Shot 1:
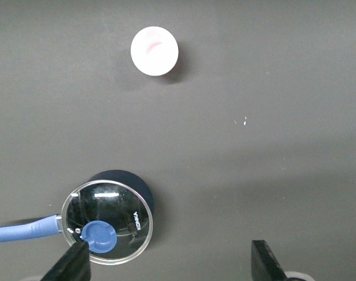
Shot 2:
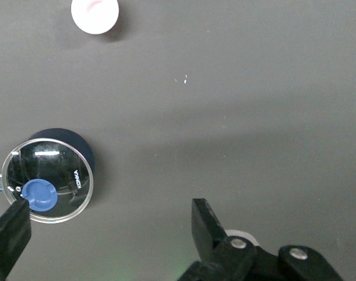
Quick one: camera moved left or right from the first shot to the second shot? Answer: Right
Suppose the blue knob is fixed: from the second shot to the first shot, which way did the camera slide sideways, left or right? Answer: Left
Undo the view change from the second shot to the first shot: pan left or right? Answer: Right
